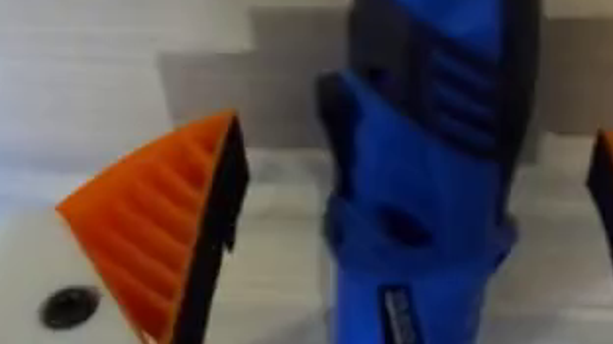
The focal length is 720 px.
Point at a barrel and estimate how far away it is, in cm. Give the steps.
Location: (421, 140)
Endpoints: (328, 133), (524, 146)
Size in pixels = √((524 − 328)² + (146 − 133)²) = 196 px
Physical size ≈ 5.2 cm
Depth = focal length × physical size / size in pixels = 720 × 5.2 / 196 = 19.1 cm
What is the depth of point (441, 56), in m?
0.166
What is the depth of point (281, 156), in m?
0.231
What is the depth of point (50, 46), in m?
0.209
